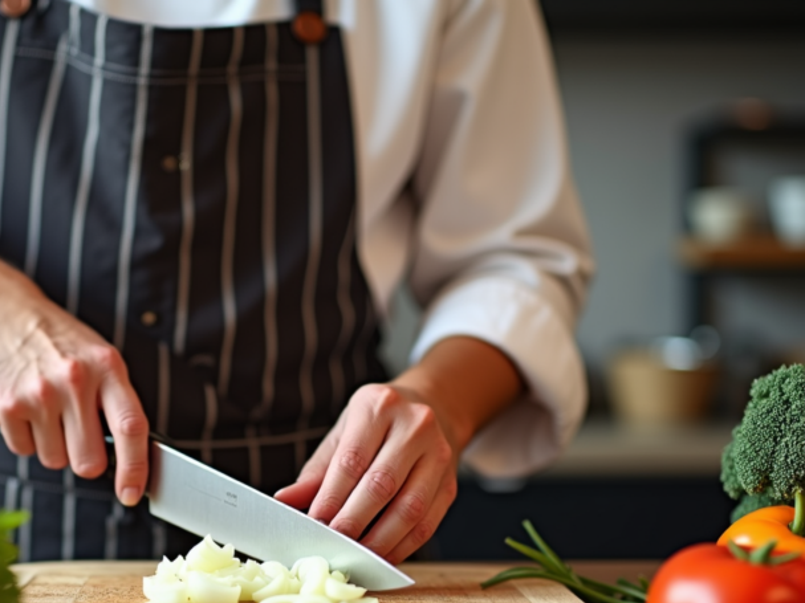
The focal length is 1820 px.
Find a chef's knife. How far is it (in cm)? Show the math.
Pixel: (253, 520)
Opposite edges: (150, 475), (410, 583)
Size in pixels = sqrt((410 - 150)**2 + (583 - 475)**2) = 282 px
Physical size ~ 18.8 cm
Distance = focal length * physical size / size in pixels = 1820 * 18.8 / 282 = 121.3 cm
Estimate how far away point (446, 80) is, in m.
1.455
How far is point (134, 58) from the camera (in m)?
1.344
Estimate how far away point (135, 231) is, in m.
1.346
